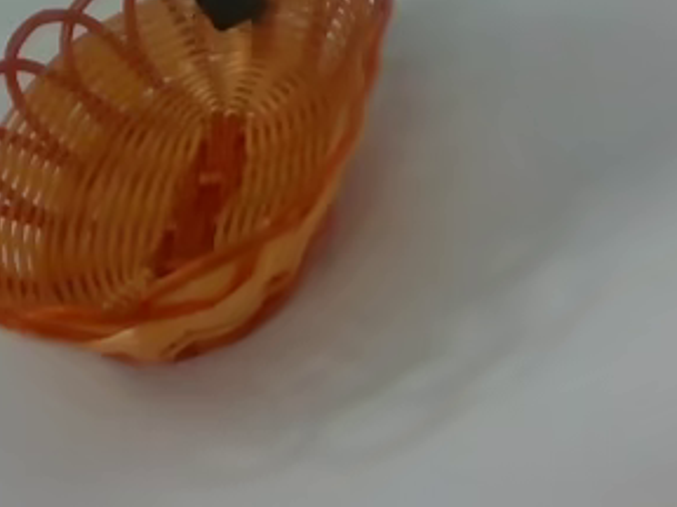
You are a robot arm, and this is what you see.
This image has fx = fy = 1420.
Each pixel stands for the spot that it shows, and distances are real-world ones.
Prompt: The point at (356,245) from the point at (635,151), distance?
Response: 7.7 centimetres.

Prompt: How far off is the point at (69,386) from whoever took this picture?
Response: 36.2 centimetres.

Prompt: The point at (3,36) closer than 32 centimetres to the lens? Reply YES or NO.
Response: NO.

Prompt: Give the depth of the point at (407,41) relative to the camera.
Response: 45.5 centimetres.

